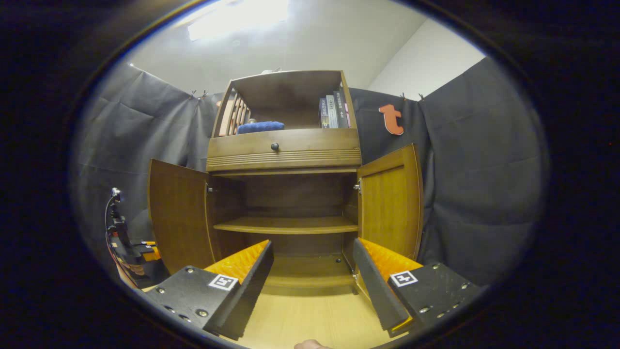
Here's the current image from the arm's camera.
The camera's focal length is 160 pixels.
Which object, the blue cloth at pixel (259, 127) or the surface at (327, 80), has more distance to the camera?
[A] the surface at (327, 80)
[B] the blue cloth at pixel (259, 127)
[A] the surface at (327, 80)

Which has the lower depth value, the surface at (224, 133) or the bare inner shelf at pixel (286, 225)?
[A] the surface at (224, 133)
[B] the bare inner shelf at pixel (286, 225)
[B] the bare inner shelf at pixel (286, 225)

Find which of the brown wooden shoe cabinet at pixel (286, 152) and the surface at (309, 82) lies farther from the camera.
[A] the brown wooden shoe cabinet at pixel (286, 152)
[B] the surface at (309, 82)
[B] the surface at (309, 82)

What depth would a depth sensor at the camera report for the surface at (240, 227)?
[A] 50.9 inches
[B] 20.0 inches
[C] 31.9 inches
[B] 20.0 inches

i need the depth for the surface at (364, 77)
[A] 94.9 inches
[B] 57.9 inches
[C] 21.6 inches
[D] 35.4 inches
[A] 94.9 inches

